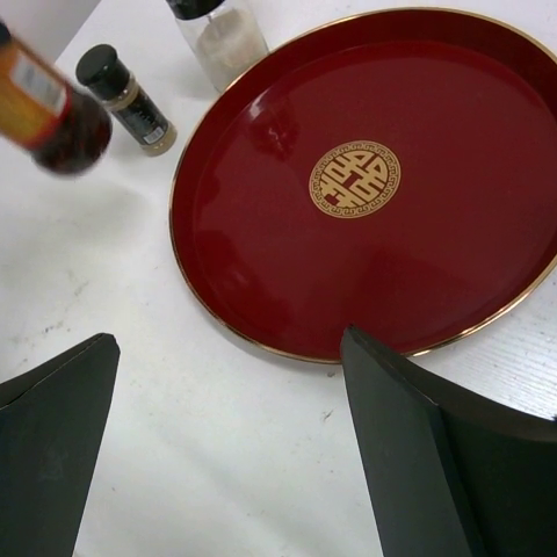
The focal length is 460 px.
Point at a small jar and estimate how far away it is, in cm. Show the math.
Position in the image: (110, 81)
Endpoints: (85, 53), (171, 145)
Size in the image = √((171 − 85)² + (145 − 53)²) = 126 px
Physical size ≈ 11.0 cm
Distance = focal length × physical size / size in the image = 460 × 11.0 / 126 = 40.2 cm
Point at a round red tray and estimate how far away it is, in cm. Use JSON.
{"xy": [389, 180], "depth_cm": 34.1}
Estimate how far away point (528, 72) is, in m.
0.32
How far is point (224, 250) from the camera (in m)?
0.38
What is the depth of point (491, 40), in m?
0.34
